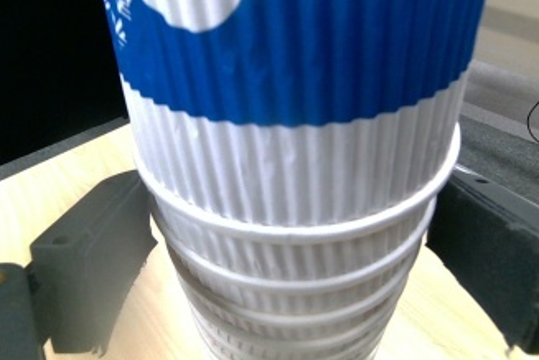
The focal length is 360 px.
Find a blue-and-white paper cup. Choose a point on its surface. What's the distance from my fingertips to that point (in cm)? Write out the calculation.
Where the fingertips would meet: at (284, 186), depth ≈ 11.2 cm
Blue-and-white paper cup: at (292, 66), depth ≈ 4.3 cm
Ahead = object depth - fingertip depth = 4.3 - 11.2 = -6.9 cm
Right of the fingertips ≈ -0.5 cm
Down from the fingertips ≈ -1.8 cm
Total distance = sqrt(ahead^2 + right^2 + down^2) = sqrt((-6.9)^2 + (-0.5)^2 + (-1.8)^2) = 7.1 cm
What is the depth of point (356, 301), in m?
0.072
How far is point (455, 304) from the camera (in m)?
0.321
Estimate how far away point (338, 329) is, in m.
0.077
